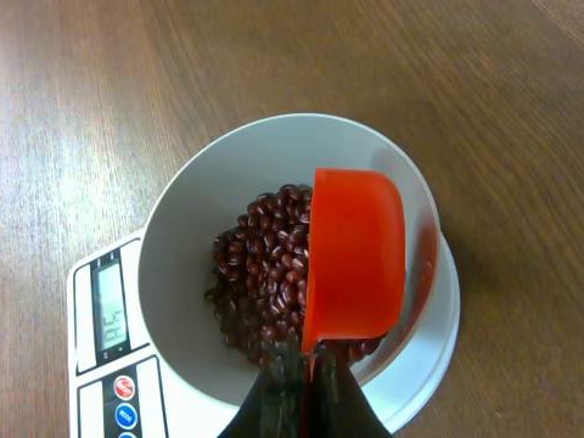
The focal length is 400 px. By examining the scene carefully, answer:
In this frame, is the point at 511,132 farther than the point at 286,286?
Yes

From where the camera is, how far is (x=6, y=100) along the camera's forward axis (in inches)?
15.24

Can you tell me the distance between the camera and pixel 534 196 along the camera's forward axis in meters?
0.218

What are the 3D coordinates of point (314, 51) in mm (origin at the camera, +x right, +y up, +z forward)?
(18, 132, 309)

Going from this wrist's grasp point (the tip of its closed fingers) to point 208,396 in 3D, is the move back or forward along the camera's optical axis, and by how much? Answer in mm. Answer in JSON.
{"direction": "forward", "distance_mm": 39}

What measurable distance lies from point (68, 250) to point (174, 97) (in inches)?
5.60

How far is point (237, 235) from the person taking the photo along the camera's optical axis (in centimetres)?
20.1

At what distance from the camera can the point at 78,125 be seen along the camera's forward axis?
1.128 ft

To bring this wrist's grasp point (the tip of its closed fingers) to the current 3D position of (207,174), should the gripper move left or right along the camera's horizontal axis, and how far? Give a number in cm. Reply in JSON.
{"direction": "left", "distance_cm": 4.4}

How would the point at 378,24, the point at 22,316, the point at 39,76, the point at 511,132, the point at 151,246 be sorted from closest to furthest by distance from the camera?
the point at 151,246 < the point at 511,132 < the point at 22,316 < the point at 378,24 < the point at 39,76

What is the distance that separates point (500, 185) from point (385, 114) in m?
0.089

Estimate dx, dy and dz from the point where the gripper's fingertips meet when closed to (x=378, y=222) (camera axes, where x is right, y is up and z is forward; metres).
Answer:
(0.020, 0.034, 0.017)

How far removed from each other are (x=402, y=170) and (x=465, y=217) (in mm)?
91

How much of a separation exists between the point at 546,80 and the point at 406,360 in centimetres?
20.7

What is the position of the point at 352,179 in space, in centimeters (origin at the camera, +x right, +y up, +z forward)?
(1.9, 1.2, 12.1)

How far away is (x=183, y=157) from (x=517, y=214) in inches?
8.97

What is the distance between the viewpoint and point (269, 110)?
0.972ft

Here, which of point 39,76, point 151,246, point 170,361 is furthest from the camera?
point 39,76

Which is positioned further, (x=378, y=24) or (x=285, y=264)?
(x=378, y=24)

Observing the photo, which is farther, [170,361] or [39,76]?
[39,76]

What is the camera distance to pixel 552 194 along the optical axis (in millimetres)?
216

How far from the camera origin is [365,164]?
0.566 feet

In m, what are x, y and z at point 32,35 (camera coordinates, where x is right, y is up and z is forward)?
(-0.271, 0.191, 0.423)

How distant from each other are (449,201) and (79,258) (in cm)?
25.1

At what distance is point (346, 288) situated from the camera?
0.107 metres

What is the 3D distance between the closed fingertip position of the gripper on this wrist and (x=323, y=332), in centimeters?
1.5

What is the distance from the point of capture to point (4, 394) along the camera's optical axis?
0.836ft
